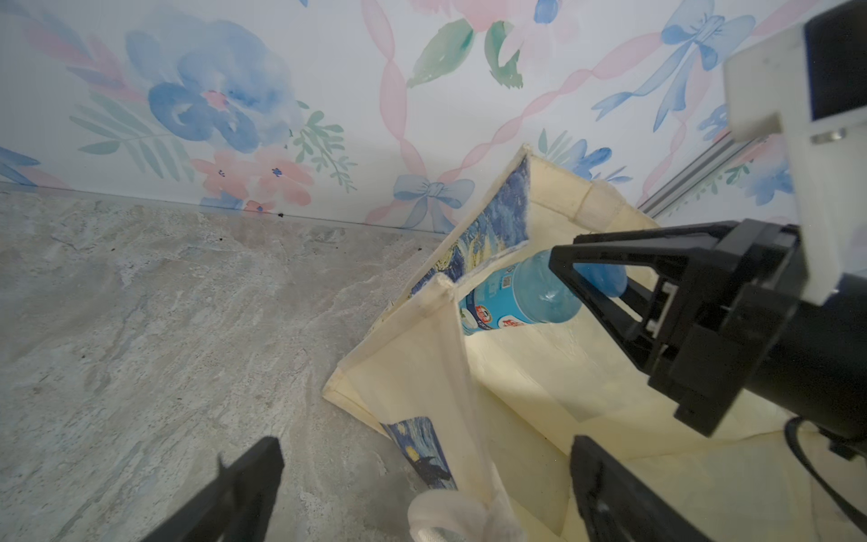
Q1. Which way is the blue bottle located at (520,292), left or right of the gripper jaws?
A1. Right

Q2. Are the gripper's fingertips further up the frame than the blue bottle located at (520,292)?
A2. No

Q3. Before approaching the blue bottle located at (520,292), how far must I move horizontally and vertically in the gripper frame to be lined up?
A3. 6.8 cm to the right, then 2.3 cm down

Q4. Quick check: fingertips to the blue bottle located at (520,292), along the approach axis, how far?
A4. 13.1 cm

